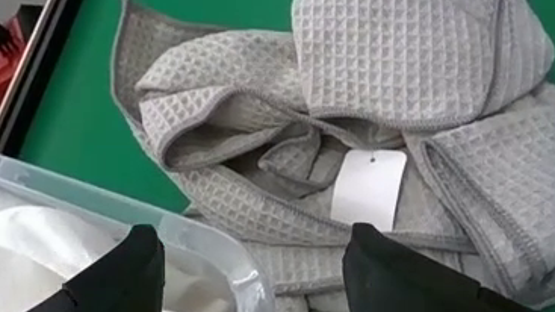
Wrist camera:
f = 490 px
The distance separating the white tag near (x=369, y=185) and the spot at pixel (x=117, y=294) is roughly 23.0 centimeters.
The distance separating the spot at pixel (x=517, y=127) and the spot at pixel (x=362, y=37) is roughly 9.6 centimeters.
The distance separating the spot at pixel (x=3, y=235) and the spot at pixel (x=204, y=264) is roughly 7.9 centimeters.
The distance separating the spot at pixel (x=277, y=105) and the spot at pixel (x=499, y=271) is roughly 14.0 centimeters.
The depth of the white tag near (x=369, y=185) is 28.7 centimeters.
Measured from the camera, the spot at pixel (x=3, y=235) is 17.4 centimeters away.
